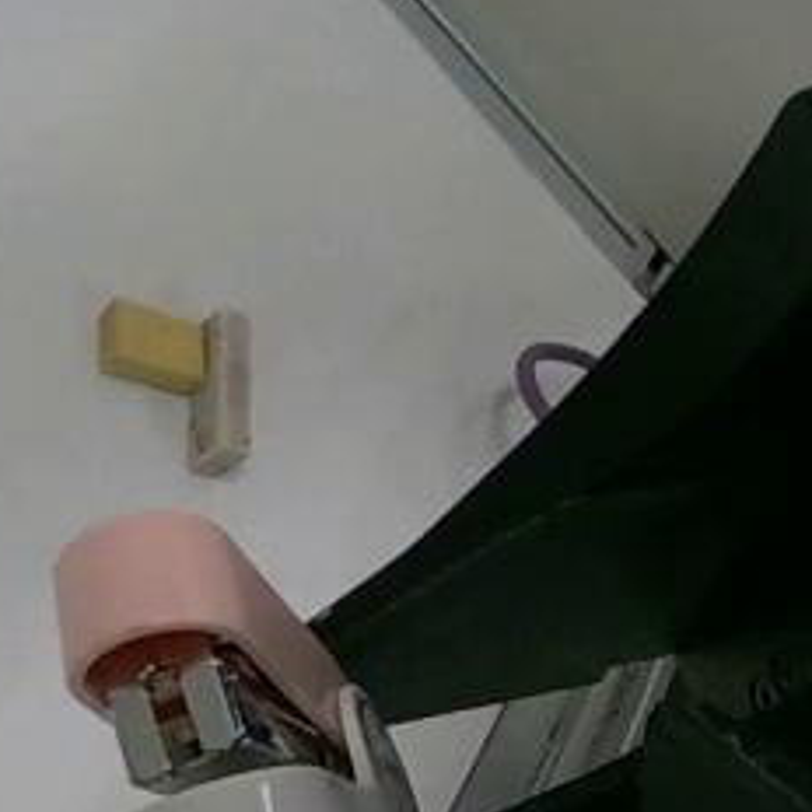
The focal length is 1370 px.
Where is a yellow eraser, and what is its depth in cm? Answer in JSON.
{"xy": [148, 348], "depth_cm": 42.8}
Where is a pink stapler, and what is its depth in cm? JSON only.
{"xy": [264, 754], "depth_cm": 15.1}
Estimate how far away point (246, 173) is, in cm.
50.4
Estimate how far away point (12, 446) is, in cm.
39.9
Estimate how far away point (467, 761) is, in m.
0.460
